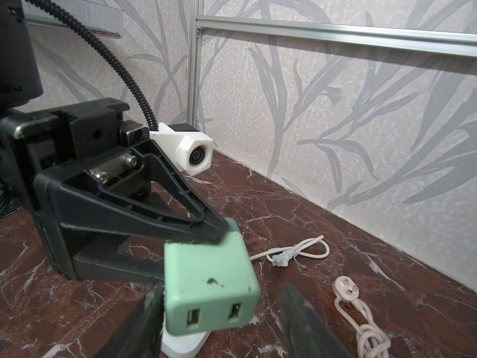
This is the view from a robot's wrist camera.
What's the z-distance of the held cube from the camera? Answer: 3.4 inches.
